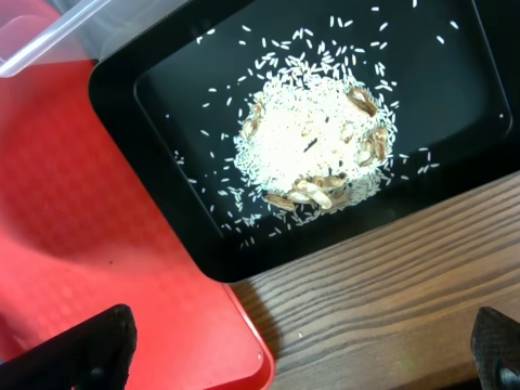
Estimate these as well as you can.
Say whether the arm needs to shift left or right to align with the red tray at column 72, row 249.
Left
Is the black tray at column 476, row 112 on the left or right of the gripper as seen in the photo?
Right
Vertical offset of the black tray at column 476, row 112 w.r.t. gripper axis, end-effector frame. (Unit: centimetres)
Up: 2.1 cm
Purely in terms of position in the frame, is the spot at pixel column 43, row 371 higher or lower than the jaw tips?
Lower
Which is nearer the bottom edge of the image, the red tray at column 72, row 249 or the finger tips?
The finger tips
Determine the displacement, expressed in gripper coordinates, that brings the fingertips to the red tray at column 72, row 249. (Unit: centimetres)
Left: 22.6 cm / down: 11.9 cm / forward: 21.3 cm
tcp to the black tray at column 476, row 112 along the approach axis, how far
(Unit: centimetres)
Approx. 18.1 cm
